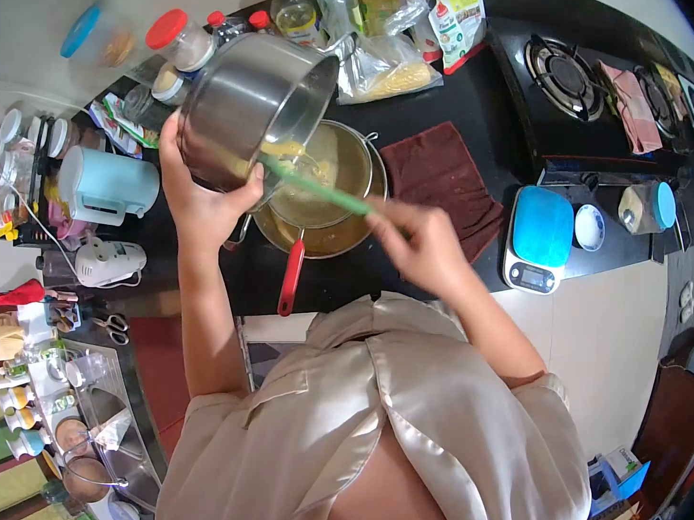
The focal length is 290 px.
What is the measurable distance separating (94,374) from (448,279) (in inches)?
47.68

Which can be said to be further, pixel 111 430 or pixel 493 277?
pixel 111 430

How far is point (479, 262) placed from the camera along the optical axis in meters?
0.535

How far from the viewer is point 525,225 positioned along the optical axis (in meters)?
0.488

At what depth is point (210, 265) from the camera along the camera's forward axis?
277mm

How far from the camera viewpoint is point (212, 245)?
268mm

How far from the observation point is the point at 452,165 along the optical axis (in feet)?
1.757

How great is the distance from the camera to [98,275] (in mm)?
517

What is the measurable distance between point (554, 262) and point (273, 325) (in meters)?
1.242

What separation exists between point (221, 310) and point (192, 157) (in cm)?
16.9

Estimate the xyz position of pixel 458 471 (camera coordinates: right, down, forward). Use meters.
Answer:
(0.085, 0.147, 0.157)

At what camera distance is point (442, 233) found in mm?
286

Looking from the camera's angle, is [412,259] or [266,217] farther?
[266,217]

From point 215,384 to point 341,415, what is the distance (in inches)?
7.23

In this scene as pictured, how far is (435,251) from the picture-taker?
0.940 ft

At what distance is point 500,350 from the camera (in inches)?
11.83

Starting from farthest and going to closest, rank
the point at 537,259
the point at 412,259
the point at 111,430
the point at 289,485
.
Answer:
1. the point at 111,430
2. the point at 537,259
3. the point at 412,259
4. the point at 289,485

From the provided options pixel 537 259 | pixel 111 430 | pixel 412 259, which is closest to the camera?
pixel 412 259

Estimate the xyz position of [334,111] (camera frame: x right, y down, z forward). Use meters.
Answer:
(-0.031, -0.543, 0.979)

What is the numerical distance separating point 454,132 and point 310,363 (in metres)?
0.510

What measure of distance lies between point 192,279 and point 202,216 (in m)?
0.073

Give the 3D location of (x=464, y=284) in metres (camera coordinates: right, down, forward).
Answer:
(0.128, 0.026, 0.299)

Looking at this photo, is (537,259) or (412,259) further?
(537,259)
